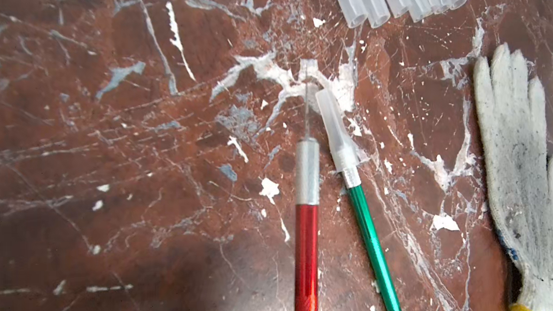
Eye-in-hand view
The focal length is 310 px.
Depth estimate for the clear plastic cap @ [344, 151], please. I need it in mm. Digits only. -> 160
